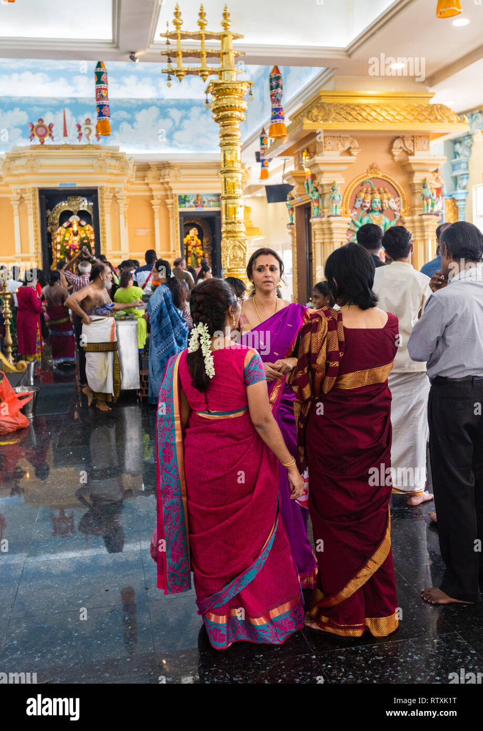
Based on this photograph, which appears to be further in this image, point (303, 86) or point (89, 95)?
point (89, 95)

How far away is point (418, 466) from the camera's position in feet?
12.0

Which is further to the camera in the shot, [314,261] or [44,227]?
[44,227]

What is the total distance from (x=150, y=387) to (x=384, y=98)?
4955 mm

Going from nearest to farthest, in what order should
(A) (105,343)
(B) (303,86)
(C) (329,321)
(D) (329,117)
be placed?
1. (C) (329,321)
2. (A) (105,343)
3. (D) (329,117)
4. (B) (303,86)

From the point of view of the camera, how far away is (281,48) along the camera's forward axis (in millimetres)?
7203

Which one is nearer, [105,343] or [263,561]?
[263,561]

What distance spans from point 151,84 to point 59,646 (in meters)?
14.3

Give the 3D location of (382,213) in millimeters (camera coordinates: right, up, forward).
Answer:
(1907, 2046, 8461)

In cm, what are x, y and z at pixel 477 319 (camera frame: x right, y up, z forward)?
(93, 18, 248)

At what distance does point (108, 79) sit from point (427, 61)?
8.81 metres

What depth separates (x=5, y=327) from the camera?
817cm

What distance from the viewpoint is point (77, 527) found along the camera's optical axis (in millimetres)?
3381

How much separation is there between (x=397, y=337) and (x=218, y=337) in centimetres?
70

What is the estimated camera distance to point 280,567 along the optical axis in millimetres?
2328

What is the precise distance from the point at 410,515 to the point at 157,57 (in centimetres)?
646

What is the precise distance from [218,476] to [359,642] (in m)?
0.80

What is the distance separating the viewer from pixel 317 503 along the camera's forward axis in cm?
234

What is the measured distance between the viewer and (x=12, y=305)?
9.45 metres

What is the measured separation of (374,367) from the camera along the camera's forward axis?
7.46 feet

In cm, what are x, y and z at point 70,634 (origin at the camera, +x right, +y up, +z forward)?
(-65, -102, 237)

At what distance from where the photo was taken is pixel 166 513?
7.58 feet

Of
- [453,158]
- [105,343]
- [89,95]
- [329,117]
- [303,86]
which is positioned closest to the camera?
[105,343]
